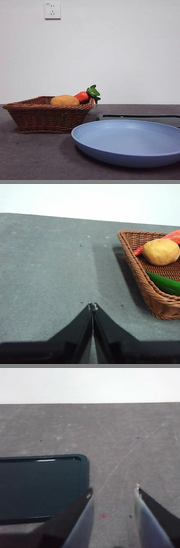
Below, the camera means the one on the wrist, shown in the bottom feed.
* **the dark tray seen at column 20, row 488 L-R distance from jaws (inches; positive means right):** -5.8
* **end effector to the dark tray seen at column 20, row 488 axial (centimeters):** 18.9
